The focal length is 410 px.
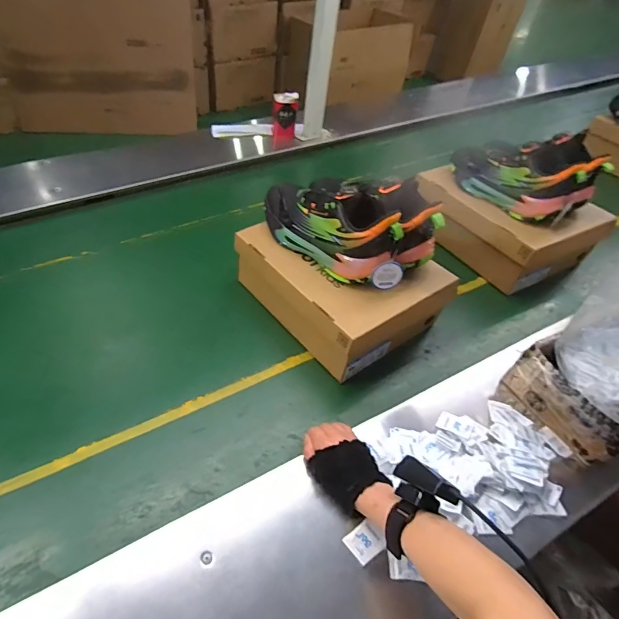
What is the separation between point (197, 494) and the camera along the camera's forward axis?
0.538m

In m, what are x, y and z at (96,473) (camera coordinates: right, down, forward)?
(-0.305, 0.234, 0.535)

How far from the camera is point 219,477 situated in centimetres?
56.1

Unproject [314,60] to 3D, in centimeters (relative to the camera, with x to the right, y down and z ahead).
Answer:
(0.1, -66.4, 112.2)

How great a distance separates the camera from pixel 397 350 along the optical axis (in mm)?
786

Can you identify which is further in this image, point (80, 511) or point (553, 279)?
point (553, 279)

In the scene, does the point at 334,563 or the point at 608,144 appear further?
the point at 608,144

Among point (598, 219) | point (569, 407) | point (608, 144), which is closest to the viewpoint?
point (569, 407)

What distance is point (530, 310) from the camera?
89.4 centimetres

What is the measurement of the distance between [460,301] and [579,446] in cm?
36.9

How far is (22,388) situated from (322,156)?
1035 millimetres

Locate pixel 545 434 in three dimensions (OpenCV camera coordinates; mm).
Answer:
(339, 186, 654)

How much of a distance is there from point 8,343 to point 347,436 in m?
0.763

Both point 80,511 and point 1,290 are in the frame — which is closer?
point 80,511

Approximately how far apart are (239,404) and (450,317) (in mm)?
482

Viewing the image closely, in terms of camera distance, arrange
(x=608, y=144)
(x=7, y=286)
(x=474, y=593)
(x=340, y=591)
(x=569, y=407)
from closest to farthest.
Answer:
(x=474, y=593)
(x=340, y=591)
(x=569, y=407)
(x=7, y=286)
(x=608, y=144)

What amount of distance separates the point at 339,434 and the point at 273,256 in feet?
1.065

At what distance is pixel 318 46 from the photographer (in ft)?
3.655

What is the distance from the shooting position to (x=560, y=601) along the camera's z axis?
64.1cm

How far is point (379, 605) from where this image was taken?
1.549ft

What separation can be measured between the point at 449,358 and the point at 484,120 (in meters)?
1.097

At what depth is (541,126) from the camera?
61.55 inches

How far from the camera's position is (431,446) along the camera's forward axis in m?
0.599
